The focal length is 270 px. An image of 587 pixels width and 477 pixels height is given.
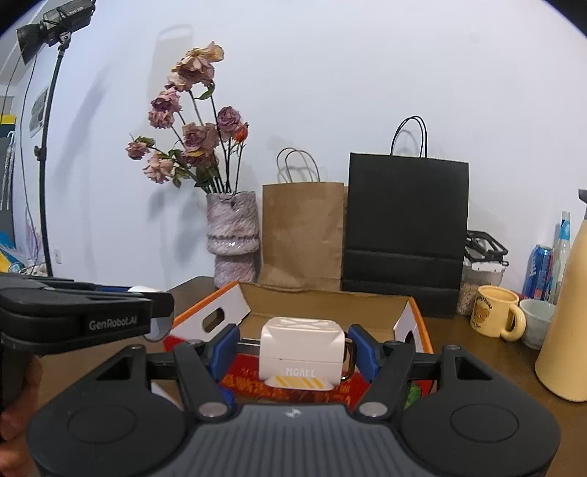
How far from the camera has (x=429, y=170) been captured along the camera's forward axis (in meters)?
0.474

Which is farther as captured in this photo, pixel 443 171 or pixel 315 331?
pixel 443 171

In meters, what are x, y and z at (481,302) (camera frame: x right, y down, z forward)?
(0.363, 0.073, 0.438)

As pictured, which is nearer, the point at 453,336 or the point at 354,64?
the point at 453,336

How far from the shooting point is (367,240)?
1.785 ft

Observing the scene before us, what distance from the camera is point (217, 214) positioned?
61.4cm

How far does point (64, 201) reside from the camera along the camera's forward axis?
1020 mm

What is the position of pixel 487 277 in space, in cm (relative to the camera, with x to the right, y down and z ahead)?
(41.4, 2.6, 48.1)

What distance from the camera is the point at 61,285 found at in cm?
14.5

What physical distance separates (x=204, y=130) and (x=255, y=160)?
214 mm

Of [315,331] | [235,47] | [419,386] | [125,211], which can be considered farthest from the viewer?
[125,211]

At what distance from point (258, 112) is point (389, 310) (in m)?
0.592

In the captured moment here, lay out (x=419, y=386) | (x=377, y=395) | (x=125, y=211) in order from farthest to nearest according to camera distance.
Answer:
(x=125, y=211)
(x=419, y=386)
(x=377, y=395)

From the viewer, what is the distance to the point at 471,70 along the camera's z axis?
45.1 cm

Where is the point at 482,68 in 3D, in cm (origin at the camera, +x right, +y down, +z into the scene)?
(48.7, -51.1, 43.6)

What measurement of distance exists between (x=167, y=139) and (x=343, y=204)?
609 millimetres

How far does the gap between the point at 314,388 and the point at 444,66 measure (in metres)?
0.759

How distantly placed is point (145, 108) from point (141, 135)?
4.08 inches

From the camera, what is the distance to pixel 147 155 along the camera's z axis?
31.23 inches

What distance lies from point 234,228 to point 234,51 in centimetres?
55.5

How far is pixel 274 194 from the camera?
654mm

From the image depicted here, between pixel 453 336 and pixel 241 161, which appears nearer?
pixel 453 336

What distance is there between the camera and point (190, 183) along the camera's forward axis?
30.17 inches
